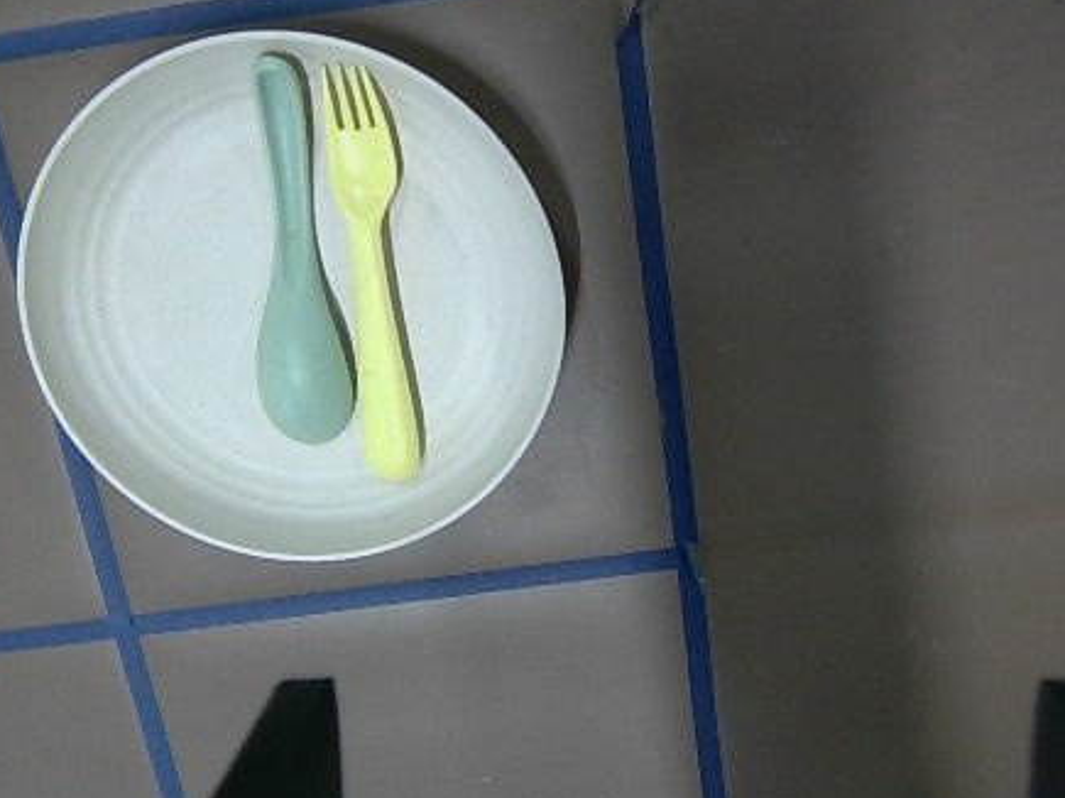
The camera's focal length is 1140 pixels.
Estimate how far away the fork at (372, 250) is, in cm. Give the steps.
Real span ≈ 15.9 cm
Opposite edges: (354, 67), (396, 481)
Apparent span = √((396 - 354)² + (481 - 67)²) = 416 px
Distance from the camera = focal length · real span / apparent span = 1140 · 15.9 / 416 = 43.6 cm
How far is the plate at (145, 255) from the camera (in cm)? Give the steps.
Real span ≈ 20.1 cm
Opposite edges: (18, 296), (564, 296)
Apparent span = 564 - 18 = 546 px
Distance from the camera = focal length · real span / apparent span = 1140 · 20.1 / 546 = 42.0 cm
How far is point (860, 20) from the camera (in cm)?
41.4
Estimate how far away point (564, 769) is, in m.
0.501
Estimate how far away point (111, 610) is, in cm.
48.0
